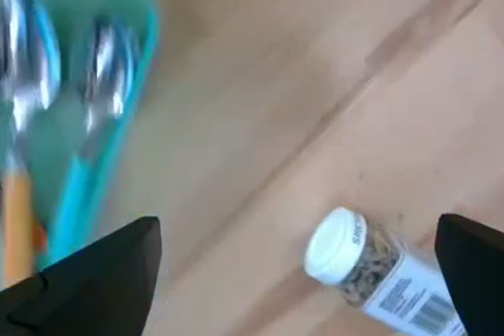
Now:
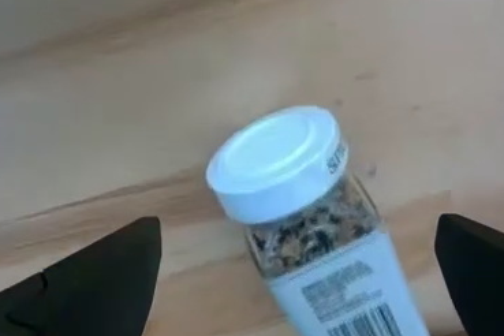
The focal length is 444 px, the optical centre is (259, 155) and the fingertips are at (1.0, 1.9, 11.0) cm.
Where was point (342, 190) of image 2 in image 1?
[372, 246]
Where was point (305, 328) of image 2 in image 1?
[398, 326]
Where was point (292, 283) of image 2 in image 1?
[373, 304]
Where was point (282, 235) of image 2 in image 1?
[354, 282]
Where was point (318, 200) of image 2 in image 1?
[360, 258]
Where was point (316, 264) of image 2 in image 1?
[379, 289]
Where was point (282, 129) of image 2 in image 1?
[329, 228]
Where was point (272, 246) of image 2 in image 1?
[353, 289]
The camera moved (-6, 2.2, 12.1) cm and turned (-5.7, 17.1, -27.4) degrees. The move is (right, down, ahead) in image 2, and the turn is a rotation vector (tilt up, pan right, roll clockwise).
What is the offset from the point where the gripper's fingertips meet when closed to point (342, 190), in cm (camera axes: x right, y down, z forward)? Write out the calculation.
In image 1: (372, 246)
Lens distortion: small
With the camera's turn undone = (372, 246) rotated by (5.7, -17.1, 27.4) degrees = (199, 210)
Disparity in x = 199 - 342 = -143 px
Pixels from centre = 199 - 259 = -60 px
Depth = (focal length * move right - pixels from centre * move ahead) / disparity = (444 * (-6) - (-60) * 12.1) / (-143) = (-2664 - (-726)) / (-143) = -1938 / (-143) = 13.6 cm
Right of the camera = (x - centre x) * depth / focal length = (342 - 259) * 13.6 / 444 = 2.5 cm
Down from the camera = (y - centre y) * depth / focal length = (190 - 155) * 13.6 / 444 = 1.1 cm
Offset = (right, down, depth) - fingertips = (2.5, 1.1, 13.6) - (1.0, 1.9, 11.0) = (1.5, -0.8, 2.6) cm
Between the fingers? no
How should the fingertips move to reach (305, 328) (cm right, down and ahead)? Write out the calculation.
In image 1: (398, 326)
Lens distortion: small
With the camera's turn undone = (398, 326) rotated by (5.7, -17.1, 27.4) degrees = (186, 287)
Disparity in x = 186 - 305 = -119 px
Pixels from centre = 186 - 259 = -73 px
Depth = (focal length * move right - pixels from centre * move ahead) / disparity = (444 * (-6) - (-73) * 12.1) / (-119) = (-2664 - (-883.3)) / (-119) = -1780.7 / (-119) = 15.0 cm
Right of the camera = (x - centre x) * depth / focal length = (305 - 259) * 15.0 / 444 = 1.6 cm
Down from the camera = (y - centre y) * depth / focal length = (328 - 155) * 15.0 / 444 = 5.8 cm
Offset = (right, down, depth) - fingertips = (1.6, 5.8, 15.0) - (1.0, 1.9, 11.0) = (0.6, 3.9, 4.0) cm
Between the fingers? no
